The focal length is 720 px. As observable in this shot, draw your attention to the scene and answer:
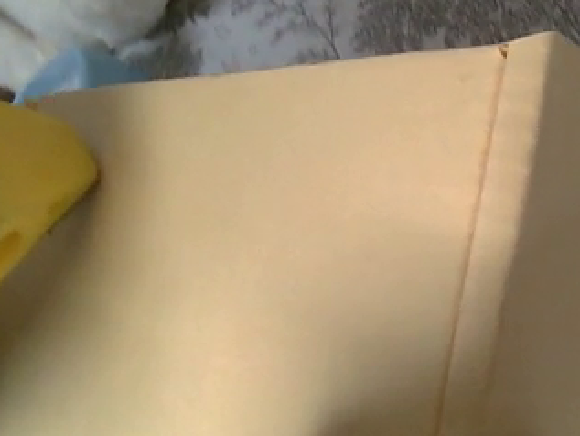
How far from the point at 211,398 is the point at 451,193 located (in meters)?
0.05

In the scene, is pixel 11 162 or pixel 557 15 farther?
pixel 557 15

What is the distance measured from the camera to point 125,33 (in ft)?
1.23

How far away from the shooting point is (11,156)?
13.9 cm

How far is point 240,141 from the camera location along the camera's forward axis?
12.2 cm

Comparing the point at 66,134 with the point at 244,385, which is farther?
the point at 66,134

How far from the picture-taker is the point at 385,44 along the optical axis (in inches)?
10.75

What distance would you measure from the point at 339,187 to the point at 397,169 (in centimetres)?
1.1

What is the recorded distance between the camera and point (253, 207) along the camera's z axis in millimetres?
117

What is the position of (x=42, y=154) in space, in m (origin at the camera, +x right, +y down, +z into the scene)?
(-0.047, -0.012, 0.146)

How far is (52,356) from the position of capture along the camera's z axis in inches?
6.26

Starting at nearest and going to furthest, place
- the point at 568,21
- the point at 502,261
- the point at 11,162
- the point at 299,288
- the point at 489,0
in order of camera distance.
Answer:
the point at 502,261 < the point at 299,288 < the point at 11,162 < the point at 568,21 < the point at 489,0

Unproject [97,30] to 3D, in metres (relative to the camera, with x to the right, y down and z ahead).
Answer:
(-0.094, -0.093, 0.371)

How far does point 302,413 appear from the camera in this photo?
0.10m

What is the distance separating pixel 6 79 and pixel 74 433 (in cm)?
37.1

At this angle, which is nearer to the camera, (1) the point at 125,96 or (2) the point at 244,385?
(2) the point at 244,385

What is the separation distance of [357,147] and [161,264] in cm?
4.9

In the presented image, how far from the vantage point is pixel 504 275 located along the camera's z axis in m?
0.08

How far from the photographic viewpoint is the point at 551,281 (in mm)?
91

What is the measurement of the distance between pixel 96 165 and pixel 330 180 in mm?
69

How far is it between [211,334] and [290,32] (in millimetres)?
231

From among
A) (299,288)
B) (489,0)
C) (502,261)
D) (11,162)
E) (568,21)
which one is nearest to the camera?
(502,261)

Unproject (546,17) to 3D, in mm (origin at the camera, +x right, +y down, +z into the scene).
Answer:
(82, -64, 219)
